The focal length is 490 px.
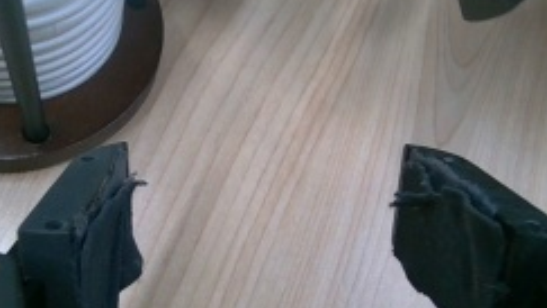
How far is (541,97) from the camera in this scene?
0.24 metres

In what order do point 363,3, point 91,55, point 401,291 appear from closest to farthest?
point 91,55 < point 401,291 < point 363,3

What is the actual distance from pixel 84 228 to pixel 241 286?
9.5 cm

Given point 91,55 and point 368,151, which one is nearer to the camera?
point 91,55

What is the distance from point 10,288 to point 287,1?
18.2 cm

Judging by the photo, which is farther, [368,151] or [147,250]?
[368,151]

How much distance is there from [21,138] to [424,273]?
12.2 centimetres

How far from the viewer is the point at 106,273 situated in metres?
0.08

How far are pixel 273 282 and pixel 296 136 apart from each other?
0.187 ft

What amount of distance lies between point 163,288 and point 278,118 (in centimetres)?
7.9

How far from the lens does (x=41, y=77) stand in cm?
14.0

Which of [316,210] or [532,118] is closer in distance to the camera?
[316,210]

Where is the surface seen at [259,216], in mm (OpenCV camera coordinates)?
(-5, 22, 171)

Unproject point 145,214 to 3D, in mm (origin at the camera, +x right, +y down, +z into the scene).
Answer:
(-43, 20, 159)

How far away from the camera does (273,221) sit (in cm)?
17.2

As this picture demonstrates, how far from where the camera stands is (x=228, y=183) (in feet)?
0.57

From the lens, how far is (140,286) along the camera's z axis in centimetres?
14.9

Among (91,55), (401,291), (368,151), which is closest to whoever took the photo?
(91,55)

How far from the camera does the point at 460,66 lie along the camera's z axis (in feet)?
0.77

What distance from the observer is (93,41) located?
146mm

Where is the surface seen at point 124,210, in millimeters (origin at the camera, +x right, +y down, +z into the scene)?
(-29, 11, 92)

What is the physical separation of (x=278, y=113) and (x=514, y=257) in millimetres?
127

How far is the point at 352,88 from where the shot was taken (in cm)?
20.8
